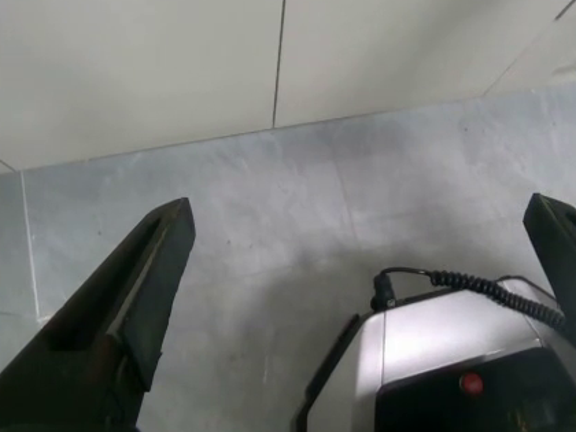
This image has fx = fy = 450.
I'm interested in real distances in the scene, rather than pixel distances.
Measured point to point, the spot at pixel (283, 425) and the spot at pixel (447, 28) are 669 millimetres apart.
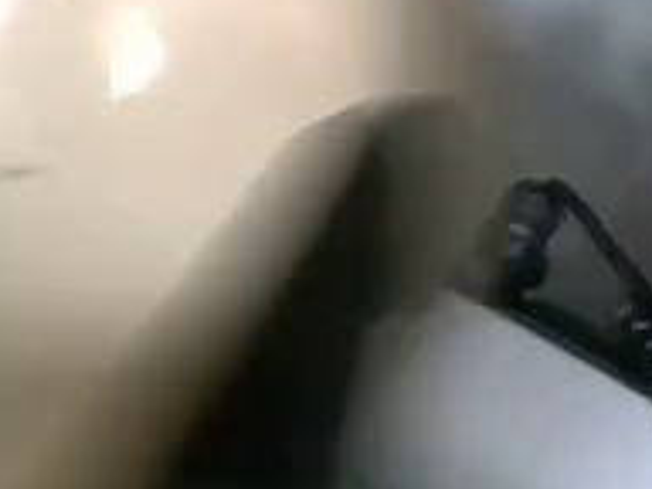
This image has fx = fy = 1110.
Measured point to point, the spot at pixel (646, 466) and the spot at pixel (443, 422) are 88 millimetres apart.
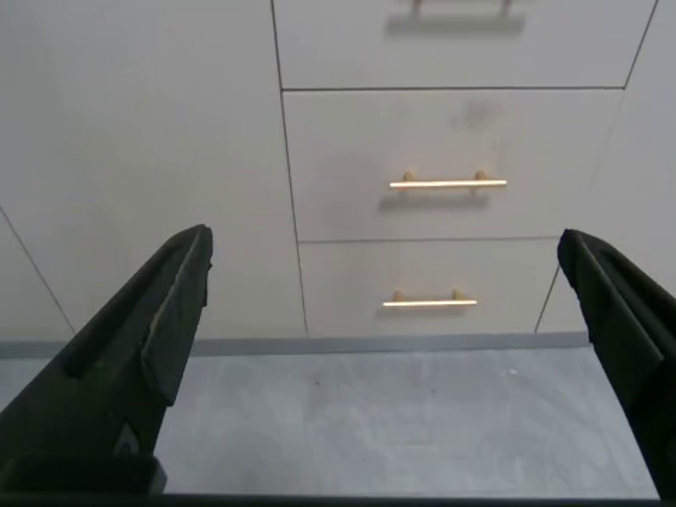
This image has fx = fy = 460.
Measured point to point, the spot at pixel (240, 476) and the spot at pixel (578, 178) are 685 millimetres apart.
